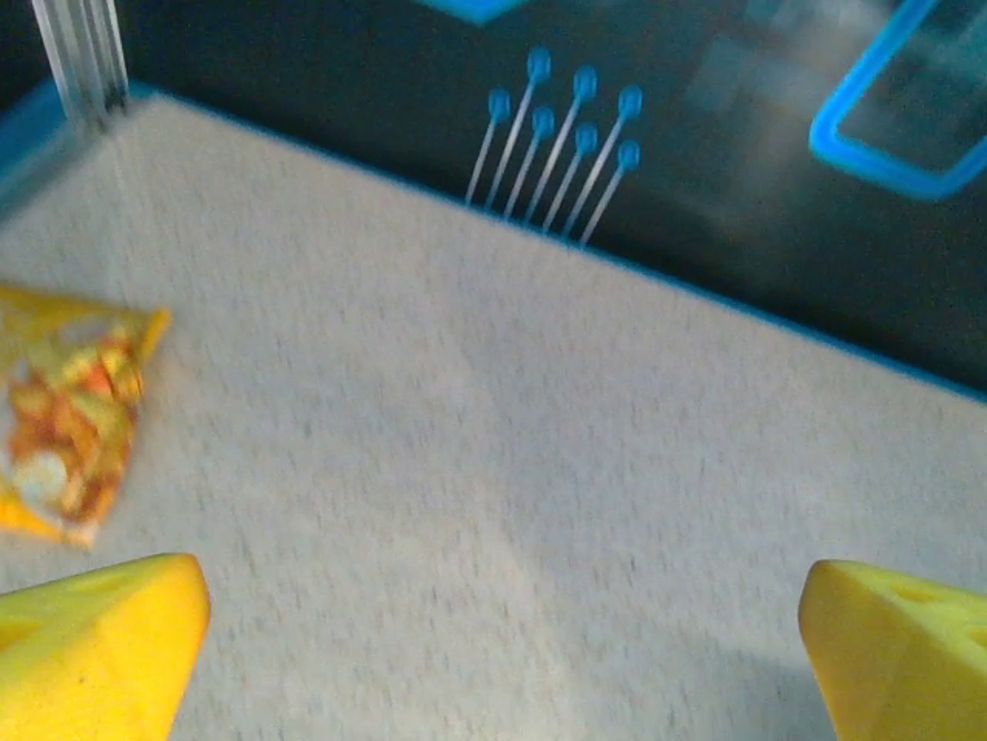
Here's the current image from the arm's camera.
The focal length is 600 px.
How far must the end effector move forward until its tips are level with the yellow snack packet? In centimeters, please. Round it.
18

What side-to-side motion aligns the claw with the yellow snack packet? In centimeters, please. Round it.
21 left

